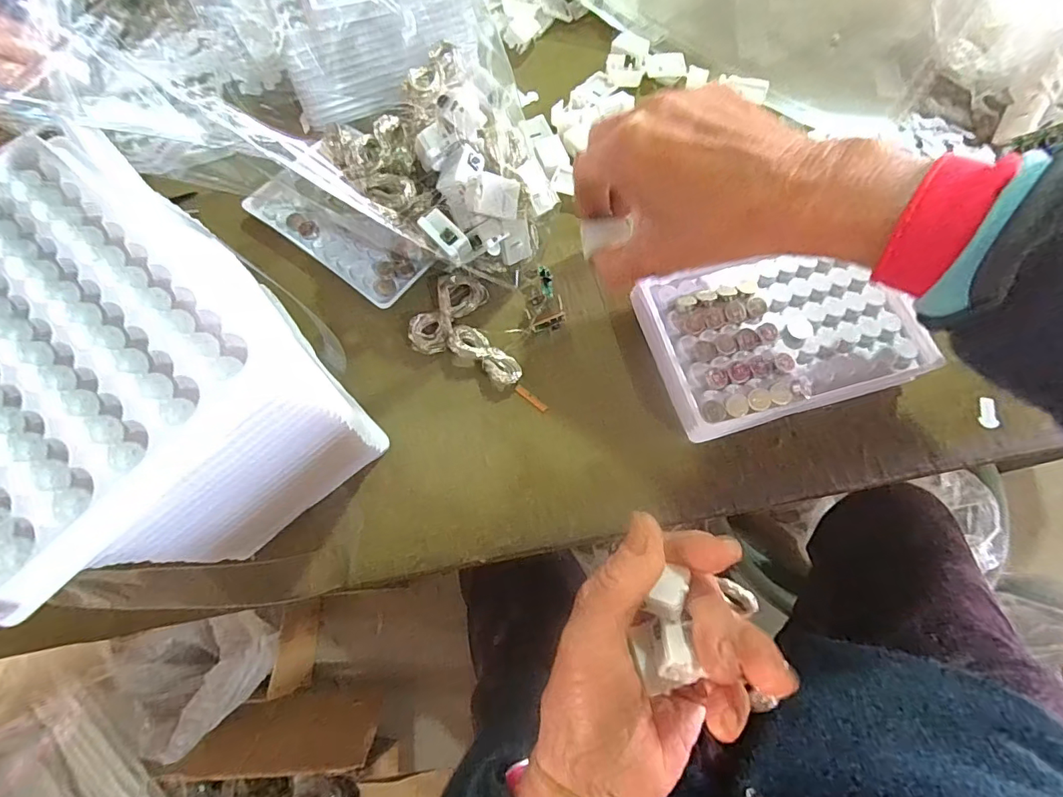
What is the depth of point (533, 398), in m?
0.274
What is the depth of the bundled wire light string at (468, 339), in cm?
28.8
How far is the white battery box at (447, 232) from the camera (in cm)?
25.9
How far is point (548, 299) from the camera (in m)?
0.283
